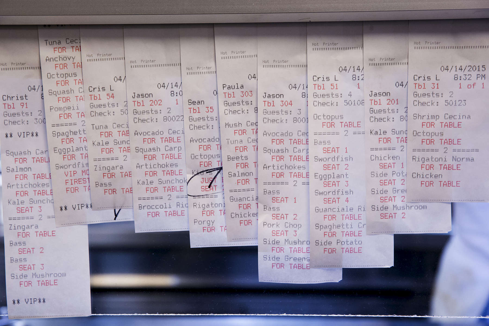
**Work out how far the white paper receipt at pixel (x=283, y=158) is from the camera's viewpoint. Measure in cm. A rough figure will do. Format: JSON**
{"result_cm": 41}

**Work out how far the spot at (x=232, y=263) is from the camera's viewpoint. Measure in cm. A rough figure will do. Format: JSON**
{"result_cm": 44}

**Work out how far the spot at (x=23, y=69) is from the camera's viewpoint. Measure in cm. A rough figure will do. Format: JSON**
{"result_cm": 40}

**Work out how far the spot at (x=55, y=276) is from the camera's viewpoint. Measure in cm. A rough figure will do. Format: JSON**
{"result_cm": 42}

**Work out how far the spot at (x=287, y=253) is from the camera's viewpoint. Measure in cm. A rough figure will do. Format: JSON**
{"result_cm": 41}

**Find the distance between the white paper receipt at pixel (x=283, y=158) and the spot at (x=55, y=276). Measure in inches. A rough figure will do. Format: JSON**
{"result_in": 9}

